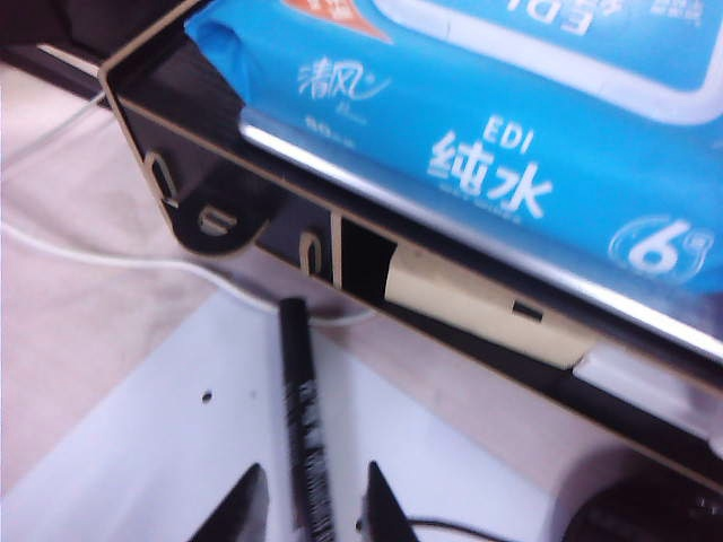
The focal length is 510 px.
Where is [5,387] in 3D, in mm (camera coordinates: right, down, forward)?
(-180, 59, 256)

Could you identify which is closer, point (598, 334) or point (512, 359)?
point (598, 334)

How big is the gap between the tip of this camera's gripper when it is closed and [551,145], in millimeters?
105

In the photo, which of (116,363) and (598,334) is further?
(116,363)

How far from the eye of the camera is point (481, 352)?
0.234 meters

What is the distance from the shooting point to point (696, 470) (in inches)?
8.46

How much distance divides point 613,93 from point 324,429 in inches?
7.52

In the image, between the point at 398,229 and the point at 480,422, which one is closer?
the point at 398,229

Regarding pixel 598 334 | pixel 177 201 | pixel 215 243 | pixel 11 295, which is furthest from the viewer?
pixel 11 295

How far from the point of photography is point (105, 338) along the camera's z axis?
272mm

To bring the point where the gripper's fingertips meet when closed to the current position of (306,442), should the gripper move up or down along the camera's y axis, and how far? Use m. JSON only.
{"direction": "down", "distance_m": 0.041}

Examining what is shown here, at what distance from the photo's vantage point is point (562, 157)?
0.143 metres

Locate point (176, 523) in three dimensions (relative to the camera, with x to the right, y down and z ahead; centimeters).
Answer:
(-8.5, 11.3, 22.9)

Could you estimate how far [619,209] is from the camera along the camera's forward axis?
0.470ft

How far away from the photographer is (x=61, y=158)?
33.2 centimetres

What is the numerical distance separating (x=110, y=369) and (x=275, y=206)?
0.131 metres

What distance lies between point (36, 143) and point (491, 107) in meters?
0.318

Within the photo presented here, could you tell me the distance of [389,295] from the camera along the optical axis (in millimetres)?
237

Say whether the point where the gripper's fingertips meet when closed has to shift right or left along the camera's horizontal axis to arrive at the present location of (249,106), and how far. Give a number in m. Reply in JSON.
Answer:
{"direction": "left", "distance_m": 0.036}

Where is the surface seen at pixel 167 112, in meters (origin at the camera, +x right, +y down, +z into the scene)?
(-0.080, -0.062, 0.205)

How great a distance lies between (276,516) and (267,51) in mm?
194

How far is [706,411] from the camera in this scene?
7.87 inches

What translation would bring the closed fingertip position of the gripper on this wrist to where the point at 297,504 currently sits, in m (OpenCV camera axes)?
(-0.022, 0.065, 0.128)

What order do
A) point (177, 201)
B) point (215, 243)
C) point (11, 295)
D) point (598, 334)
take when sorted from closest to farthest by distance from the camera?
point (598, 334) → point (215, 243) → point (177, 201) → point (11, 295)

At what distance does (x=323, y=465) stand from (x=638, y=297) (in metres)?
0.148

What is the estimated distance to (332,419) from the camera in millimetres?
256

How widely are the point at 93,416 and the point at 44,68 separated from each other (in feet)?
0.854
